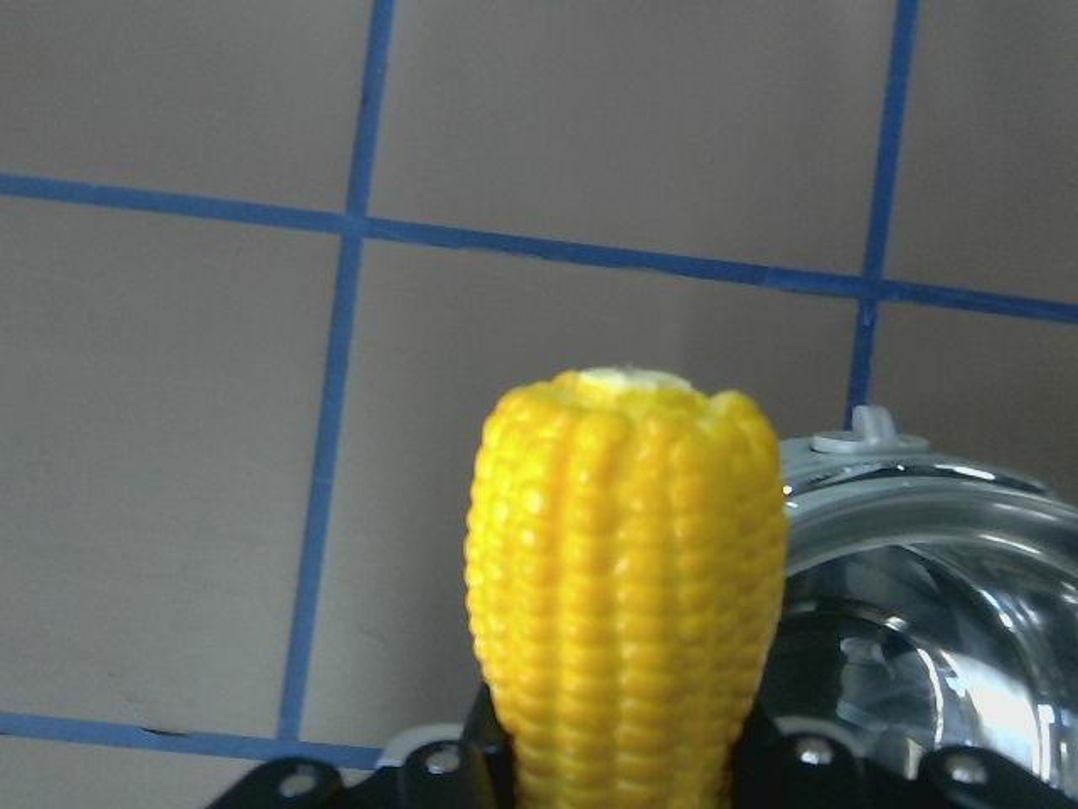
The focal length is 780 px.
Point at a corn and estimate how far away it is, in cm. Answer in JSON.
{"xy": [627, 543], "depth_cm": 10.9}
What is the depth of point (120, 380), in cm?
34.9
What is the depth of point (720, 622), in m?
0.113
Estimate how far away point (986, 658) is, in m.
0.309
